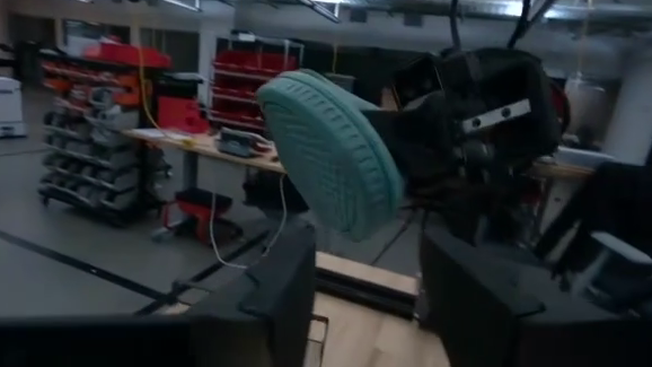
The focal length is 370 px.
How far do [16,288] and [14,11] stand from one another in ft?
16.383

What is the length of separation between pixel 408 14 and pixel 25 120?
5554 millimetres

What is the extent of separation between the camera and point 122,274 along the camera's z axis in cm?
230.8

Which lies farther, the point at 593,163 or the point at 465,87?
the point at 593,163

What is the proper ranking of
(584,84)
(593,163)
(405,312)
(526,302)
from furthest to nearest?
(584,84) > (593,163) > (405,312) > (526,302)

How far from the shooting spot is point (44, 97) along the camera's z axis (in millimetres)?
5306

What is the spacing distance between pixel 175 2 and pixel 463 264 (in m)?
6.118

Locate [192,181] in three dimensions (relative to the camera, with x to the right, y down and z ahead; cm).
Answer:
(-109.0, -1.9, 300.1)

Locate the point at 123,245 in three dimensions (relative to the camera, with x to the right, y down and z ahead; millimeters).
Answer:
(-1464, 449, 2661)

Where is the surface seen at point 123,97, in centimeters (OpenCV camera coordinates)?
(-147.8, -62.6, 268.2)

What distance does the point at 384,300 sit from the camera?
781mm

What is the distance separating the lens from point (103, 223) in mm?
2965

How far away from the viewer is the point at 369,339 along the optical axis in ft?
2.220

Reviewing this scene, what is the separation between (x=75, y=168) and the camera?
2.979 m

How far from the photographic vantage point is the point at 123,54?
2626 mm

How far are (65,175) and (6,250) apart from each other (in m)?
0.797

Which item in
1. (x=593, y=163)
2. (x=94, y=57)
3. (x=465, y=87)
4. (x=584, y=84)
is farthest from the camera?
(x=584, y=84)

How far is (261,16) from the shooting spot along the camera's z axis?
17.147 ft

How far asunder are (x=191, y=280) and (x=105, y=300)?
47.2cm

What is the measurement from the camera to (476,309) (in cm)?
7.1

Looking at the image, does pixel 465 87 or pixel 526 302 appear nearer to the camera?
pixel 526 302

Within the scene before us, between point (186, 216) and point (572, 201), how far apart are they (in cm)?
267.2
